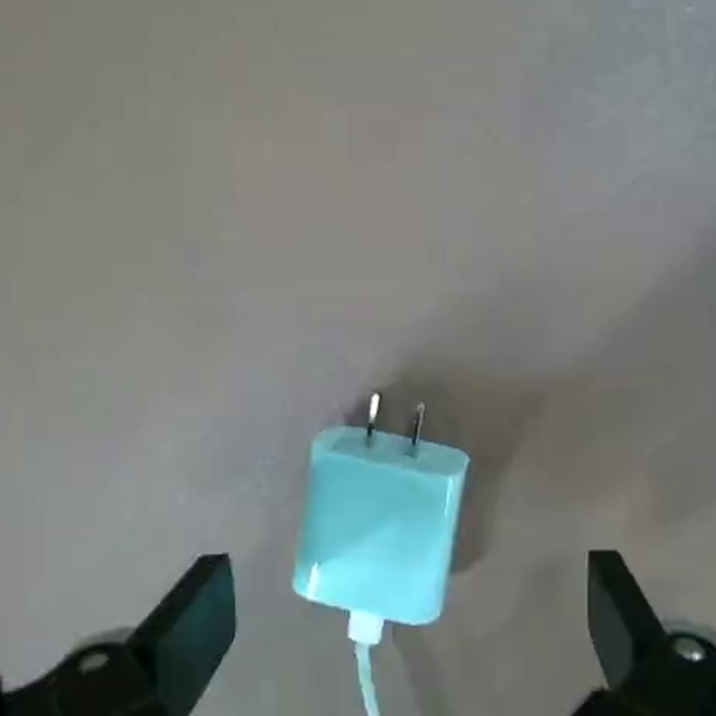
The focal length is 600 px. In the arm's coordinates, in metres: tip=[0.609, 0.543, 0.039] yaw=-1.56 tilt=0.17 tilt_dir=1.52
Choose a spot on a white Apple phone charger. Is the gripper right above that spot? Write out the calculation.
White Apple phone charger: at (379, 525)
Spot straight below the gripper: (416, 553)
Error right in the image ≈ -0.010 m
Error up in the image ≈ 0.007 m
Image right, in the arm's axes = (cos(yaw), sin(yaw)) = (cos(-1.56), sin(-1.56)) = (0.011, -1.000)
Image up, in the arm's axes = (-sin(yaw), cos(yaw)) = (1.000, 0.011)
Move = error right × image right + error up × image up = -0.010 × (0.011, -1.000) + 0.007 × (1.000, 0.011) = (0.007, 0.010) m
Goal = tip + move = (0.609, 0.543) + (0.007, 0.010) = (0.616, 0.553) m
Length of the move = √(0.007² + 0.010²) = 0.012 m
Lined up (within 0.02 m)? 0.012 < 0.02, so yes
